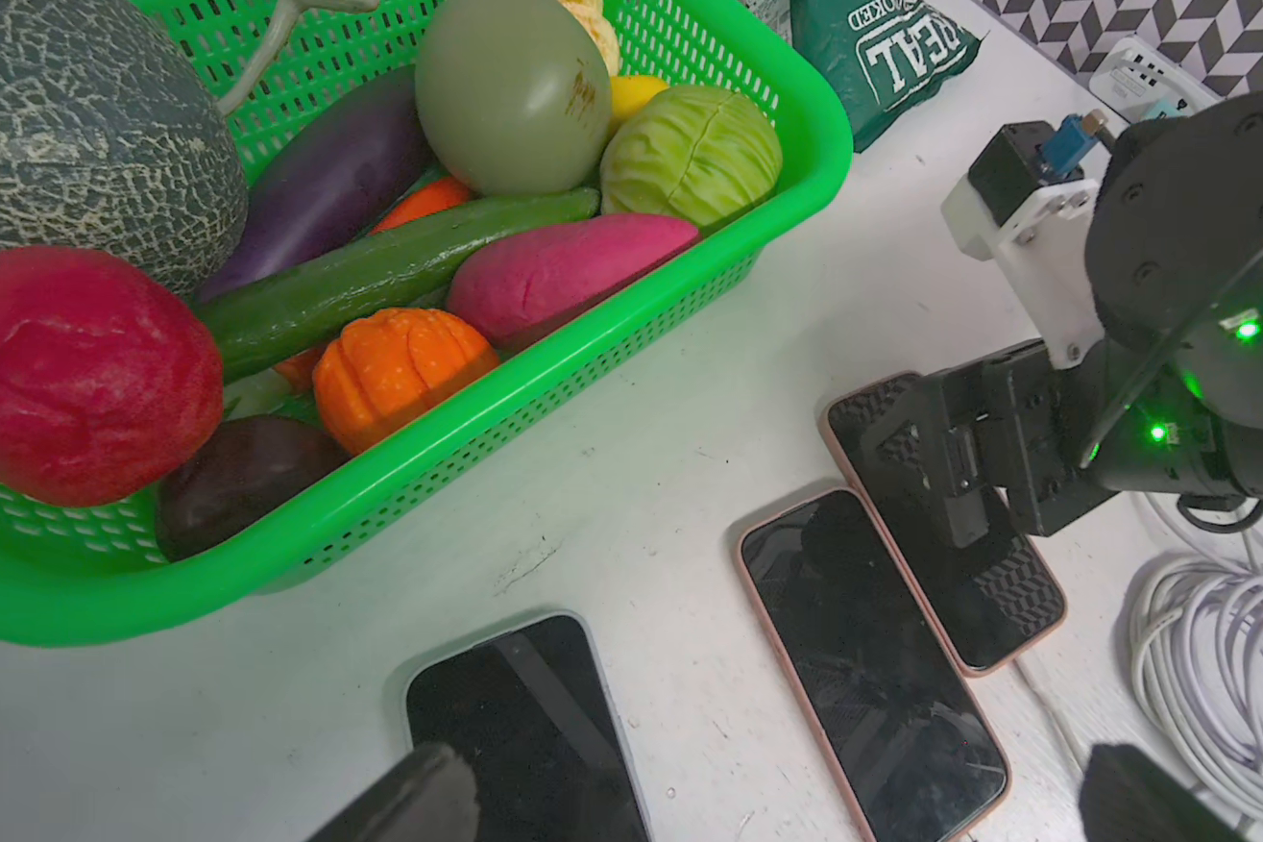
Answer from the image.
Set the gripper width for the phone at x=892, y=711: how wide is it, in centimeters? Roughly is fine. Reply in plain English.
Side to side, the width of the phone at x=892, y=711 is about 7 centimeters.
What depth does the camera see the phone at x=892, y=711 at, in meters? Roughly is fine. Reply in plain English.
Measured from the camera, the phone at x=892, y=711 is 0.28 meters away.
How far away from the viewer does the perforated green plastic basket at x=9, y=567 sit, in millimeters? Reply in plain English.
The distance from the camera to the perforated green plastic basket at x=9, y=567 is 170 millimeters.
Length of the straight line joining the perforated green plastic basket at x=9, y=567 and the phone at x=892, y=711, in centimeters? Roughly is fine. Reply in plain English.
The vector from the perforated green plastic basket at x=9, y=567 to the phone at x=892, y=711 has a length of 30 centimeters.
